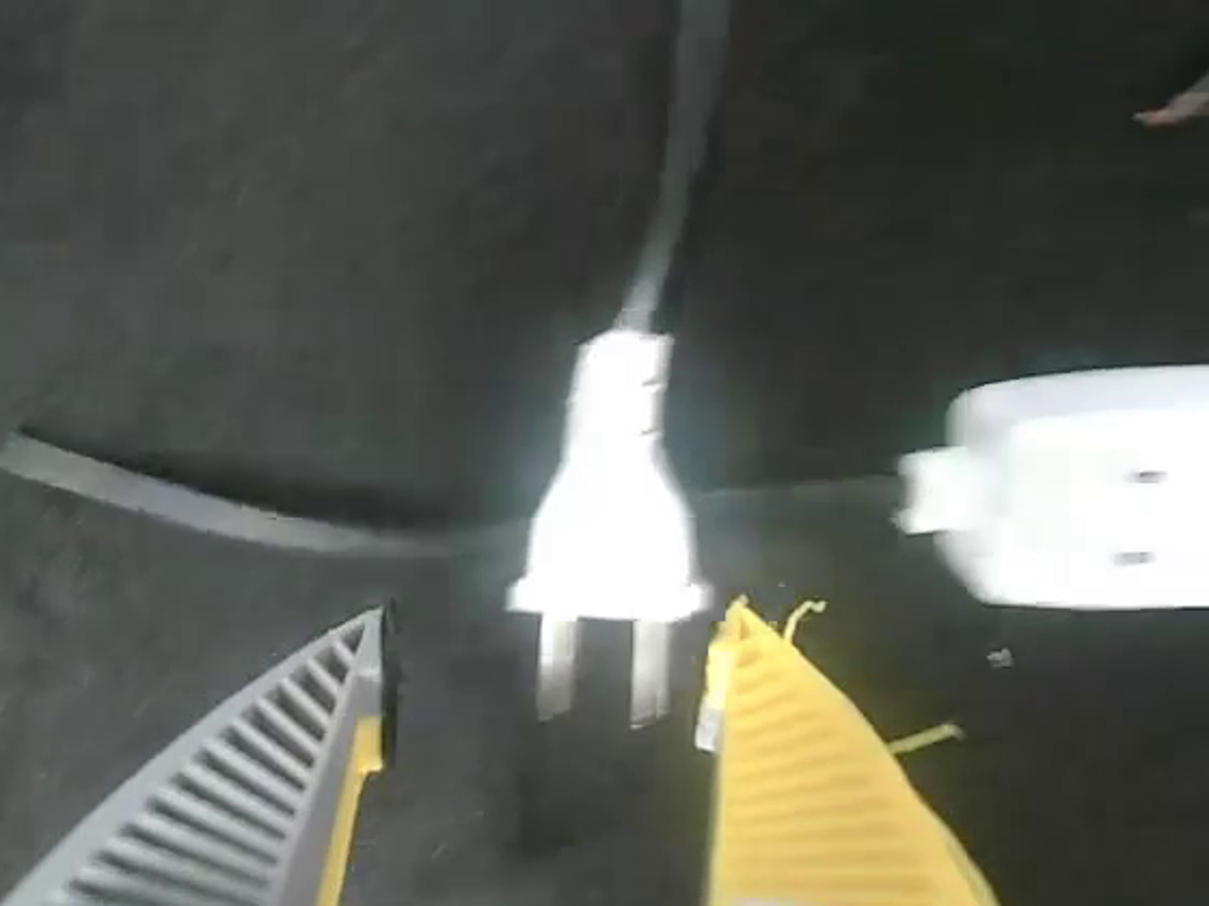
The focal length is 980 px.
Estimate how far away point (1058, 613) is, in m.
0.158
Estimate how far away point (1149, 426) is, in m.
0.129
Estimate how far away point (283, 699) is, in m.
0.111
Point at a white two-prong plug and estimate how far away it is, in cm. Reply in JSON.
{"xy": [609, 520], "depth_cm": 14.3}
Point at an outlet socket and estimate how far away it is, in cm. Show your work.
Location: (1091, 514)
Opposite edges: (1052, 376), (1052, 607)
Size in pixels = 607 - 376 = 231 px
Actual size ≈ 3.2 cm
Depth = focal length * actual size / size in pixels = 980 * 3.2 / 231 = 13.6 cm
